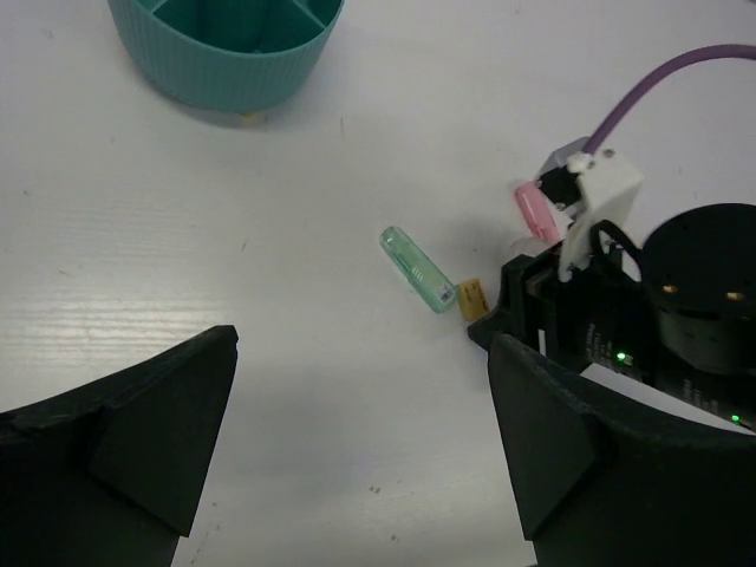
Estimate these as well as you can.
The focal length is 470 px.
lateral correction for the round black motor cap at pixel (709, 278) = Right 14.0 cm.
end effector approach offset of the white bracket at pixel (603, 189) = 12.4 cm.
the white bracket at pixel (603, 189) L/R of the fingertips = Right.
